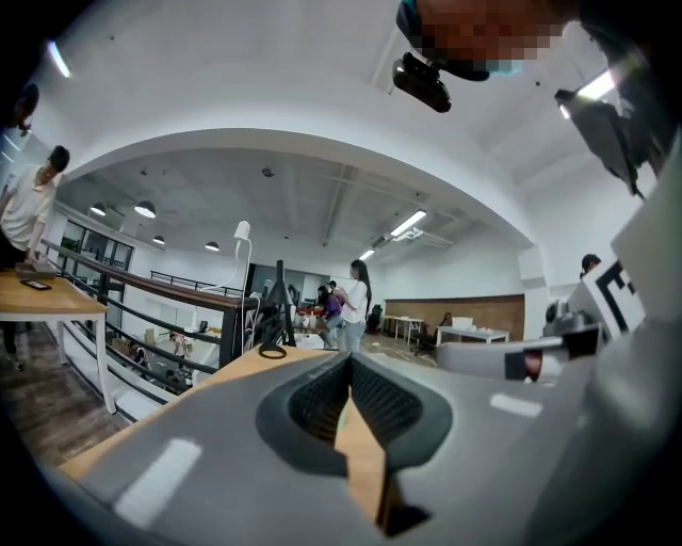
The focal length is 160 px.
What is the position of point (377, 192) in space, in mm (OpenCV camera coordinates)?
(723, -1717, 3193)

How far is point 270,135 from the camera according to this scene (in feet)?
2.942

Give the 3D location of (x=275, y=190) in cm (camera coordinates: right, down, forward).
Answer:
(-164.1, -197.0, 343.0)

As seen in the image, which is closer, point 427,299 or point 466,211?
point 466,211

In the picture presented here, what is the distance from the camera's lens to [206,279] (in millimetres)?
4579

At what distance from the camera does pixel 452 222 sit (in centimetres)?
345.9

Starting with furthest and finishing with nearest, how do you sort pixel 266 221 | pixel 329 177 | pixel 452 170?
1. pixel 266 221
2. pixel 329 177
3. pixel 452 170

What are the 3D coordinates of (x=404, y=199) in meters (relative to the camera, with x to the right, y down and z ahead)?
(1.244, -1.497, 3.030)

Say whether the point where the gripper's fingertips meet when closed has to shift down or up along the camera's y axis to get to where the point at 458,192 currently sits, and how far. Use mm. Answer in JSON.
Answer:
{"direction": "up", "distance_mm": 789}

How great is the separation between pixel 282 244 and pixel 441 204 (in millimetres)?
5004

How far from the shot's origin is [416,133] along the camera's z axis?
1.215 meters

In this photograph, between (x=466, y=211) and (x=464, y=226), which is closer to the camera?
(x=466, y=211)

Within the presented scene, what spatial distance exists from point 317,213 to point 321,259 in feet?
6.106

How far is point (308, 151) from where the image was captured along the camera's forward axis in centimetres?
105.0

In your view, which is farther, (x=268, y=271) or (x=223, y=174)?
(x=268, y=271)

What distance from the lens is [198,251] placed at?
4.593 metres

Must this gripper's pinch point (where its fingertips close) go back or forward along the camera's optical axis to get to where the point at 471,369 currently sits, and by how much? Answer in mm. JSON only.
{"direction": "back", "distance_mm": 24}

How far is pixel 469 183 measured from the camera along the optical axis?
1.250 meters

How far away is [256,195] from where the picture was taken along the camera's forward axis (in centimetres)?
359.8

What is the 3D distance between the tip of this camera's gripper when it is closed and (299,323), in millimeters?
1859

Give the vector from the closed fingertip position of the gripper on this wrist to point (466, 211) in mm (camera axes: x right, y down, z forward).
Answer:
(1306, -708, 1312)

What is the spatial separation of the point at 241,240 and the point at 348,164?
98.5 centimetres

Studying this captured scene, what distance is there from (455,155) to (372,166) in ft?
3.625

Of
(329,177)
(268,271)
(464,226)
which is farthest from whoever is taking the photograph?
(268,271)

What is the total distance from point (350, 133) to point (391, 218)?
329.3cm

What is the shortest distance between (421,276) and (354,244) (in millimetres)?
2693

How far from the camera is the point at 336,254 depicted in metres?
5.938
